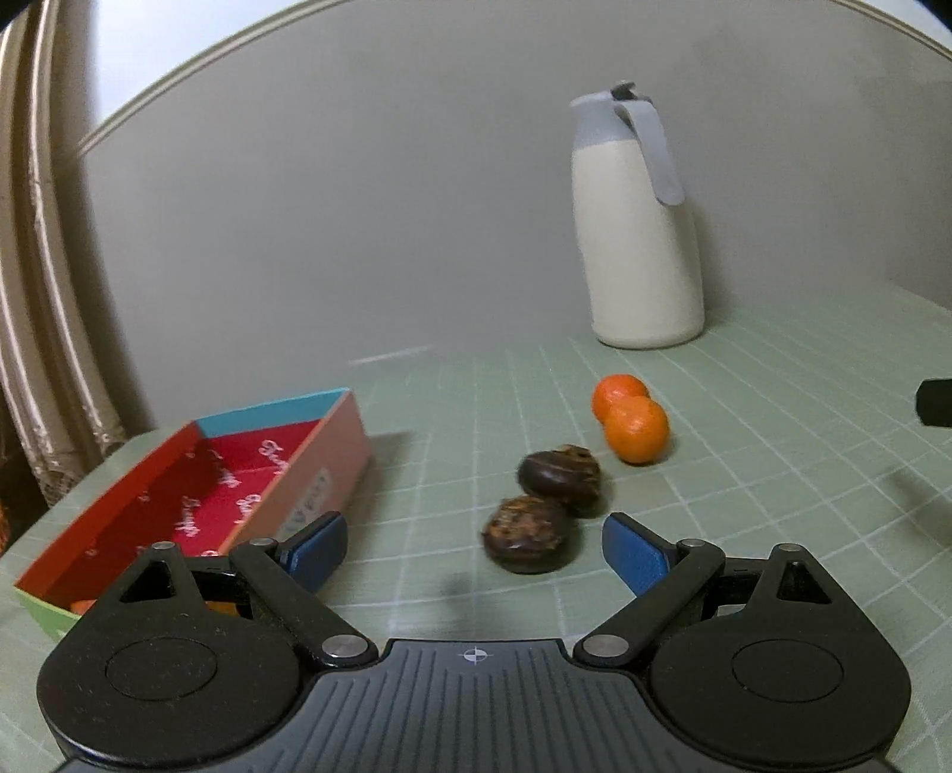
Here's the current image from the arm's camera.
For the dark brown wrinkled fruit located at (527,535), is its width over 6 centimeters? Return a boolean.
false
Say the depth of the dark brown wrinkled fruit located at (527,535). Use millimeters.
195 millimeters
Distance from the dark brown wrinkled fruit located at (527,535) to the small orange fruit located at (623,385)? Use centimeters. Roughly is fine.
14 centimeters
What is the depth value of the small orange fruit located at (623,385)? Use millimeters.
288 millimeters
